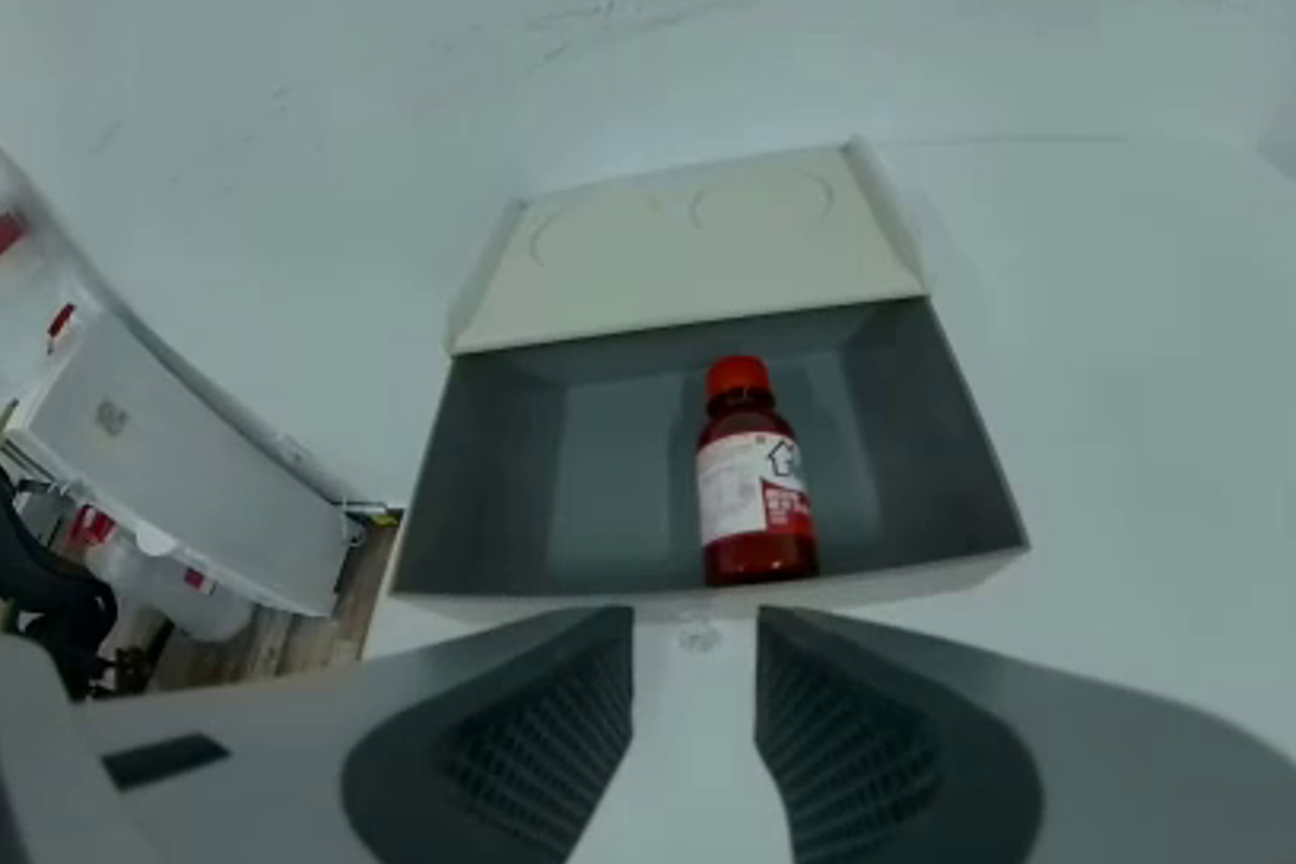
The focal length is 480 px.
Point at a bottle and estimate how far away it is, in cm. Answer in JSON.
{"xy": [754, 481], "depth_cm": 17.0}
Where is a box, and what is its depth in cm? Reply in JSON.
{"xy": [538, 474], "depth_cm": 23.5}
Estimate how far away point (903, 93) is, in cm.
35.3
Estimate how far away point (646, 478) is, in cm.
22.5
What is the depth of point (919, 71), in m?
0.34
